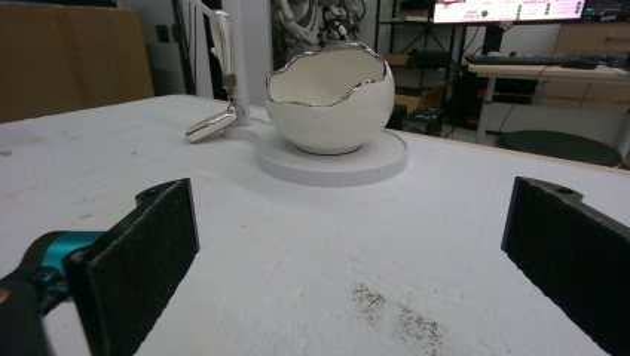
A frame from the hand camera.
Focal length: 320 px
Between the surface at column 575, row 98 and the surface at column 131, row 119, the more distant from the lens is the surface at column 575, row 98.
Taking the surface at column 510, row 89 as the reference, the surface at column 529, row 34 is farther away by 488 millimetres.
The camera depth at the surface at column 208, row 334 is 154 millimetres.
